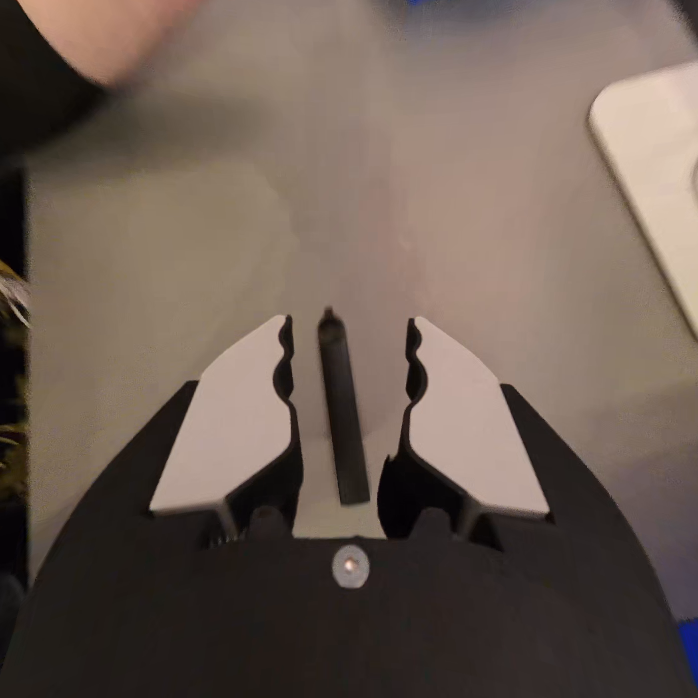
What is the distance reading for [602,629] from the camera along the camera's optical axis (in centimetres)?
4.7

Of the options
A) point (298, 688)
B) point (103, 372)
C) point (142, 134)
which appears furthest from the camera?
point (142, 134)

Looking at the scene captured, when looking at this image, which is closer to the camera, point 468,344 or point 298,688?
point 298,688

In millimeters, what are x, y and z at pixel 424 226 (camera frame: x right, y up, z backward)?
(58, 94, -244)

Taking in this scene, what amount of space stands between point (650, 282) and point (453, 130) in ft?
0.606

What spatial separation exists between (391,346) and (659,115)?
27.1 centimetres

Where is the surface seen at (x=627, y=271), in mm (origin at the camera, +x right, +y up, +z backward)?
(197, 55, -224)

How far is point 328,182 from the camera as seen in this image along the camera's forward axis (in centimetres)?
25.8

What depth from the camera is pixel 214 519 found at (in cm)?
6.2

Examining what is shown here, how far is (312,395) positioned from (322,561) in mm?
179

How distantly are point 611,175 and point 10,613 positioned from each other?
0.521m

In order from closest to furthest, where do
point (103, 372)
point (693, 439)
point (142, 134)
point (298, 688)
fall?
point (298, 688) → point (693, 439) → point (103, 372) → point (142, 134)

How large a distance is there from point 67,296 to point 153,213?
3.72 inches

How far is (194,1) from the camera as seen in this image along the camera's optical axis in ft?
0.726

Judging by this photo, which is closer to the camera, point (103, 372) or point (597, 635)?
point (597, 635)

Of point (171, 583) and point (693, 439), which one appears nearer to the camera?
point (171, 583)

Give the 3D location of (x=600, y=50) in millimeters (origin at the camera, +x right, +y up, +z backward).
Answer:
(209, 248, -258)

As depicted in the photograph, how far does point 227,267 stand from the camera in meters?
0.252

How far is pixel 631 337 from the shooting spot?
21.6cm

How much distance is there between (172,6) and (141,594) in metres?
0.338

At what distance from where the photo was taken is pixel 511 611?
0.046m

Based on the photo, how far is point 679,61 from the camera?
25.0 centimetres

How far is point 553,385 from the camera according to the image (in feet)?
0.705
